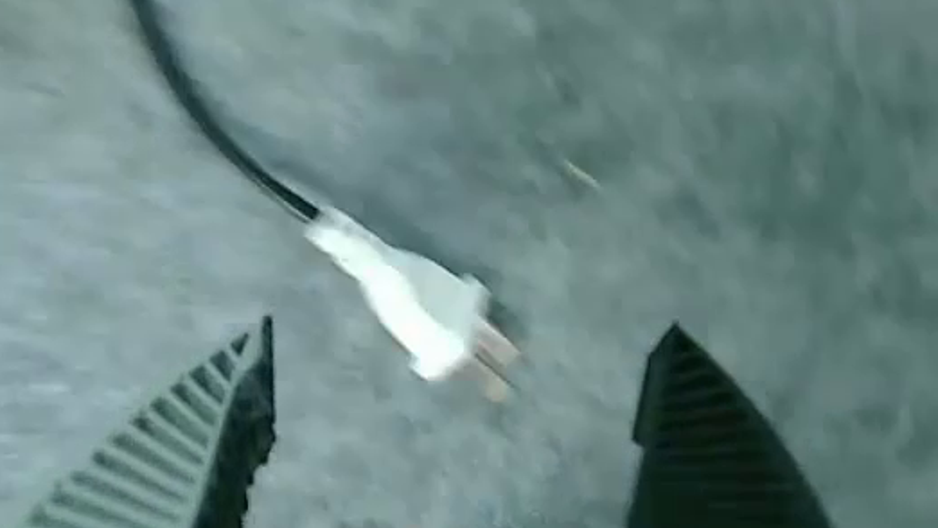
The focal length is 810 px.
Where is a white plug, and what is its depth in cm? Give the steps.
Pixel: (432, 308)
Opposite edges: (386, 326), (451, 273)
Apparent span = sqrt((451 - 386)^2 + (326 - 273)^2) = 84 px
True span: about 1.8 cm
Distance = focal length * true span / apparent span = 810 * 1.8 / 84 = 17.4 cm
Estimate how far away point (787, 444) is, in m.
0.19
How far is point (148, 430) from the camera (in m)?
0.10
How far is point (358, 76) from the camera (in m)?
0.17
